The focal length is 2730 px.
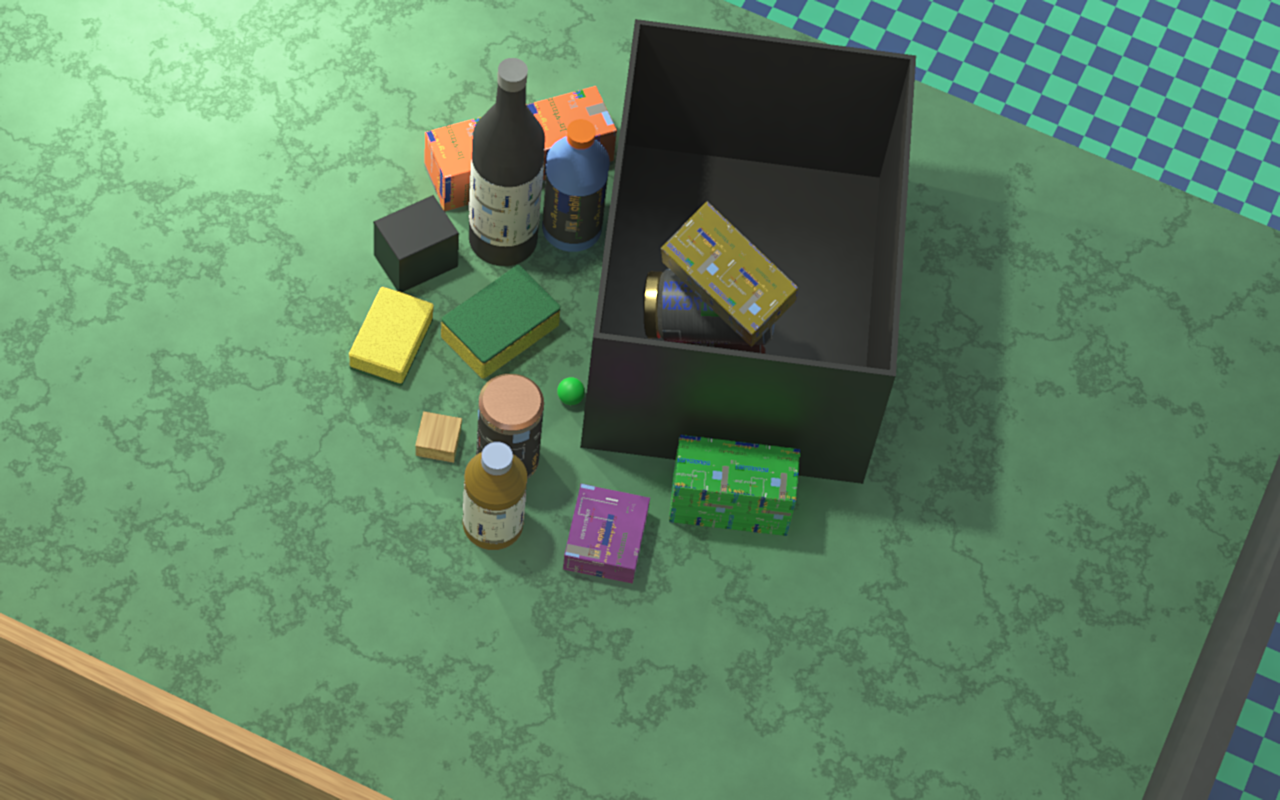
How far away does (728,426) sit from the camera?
2.80 metres

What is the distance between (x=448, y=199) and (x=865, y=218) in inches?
18.26

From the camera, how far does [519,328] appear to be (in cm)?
289.4

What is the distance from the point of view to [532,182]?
2.86m

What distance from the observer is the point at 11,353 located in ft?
9.43

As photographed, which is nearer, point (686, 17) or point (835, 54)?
point (835, 54)

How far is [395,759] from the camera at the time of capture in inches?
105.30

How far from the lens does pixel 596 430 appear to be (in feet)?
9.30

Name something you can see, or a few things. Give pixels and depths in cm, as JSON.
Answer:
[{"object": "bottle", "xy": [506, 173], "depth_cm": 282.7}, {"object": "box", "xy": [734, 485], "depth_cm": 277.1}]

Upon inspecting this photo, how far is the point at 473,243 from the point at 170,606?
1.733ft

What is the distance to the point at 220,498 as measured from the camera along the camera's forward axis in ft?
9.21

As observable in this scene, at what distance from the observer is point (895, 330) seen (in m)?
2.71

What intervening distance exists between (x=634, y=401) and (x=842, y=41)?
1303 mm

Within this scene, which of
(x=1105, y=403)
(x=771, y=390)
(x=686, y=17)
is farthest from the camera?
(x=686, y=17)

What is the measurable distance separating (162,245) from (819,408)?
2.455ft

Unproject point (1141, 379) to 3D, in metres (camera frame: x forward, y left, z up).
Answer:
(2.965, -0.544, 0.022)

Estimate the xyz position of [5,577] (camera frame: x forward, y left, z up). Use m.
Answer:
(2.743, 0.637, -0.178)

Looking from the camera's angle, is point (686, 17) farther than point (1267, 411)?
Yes
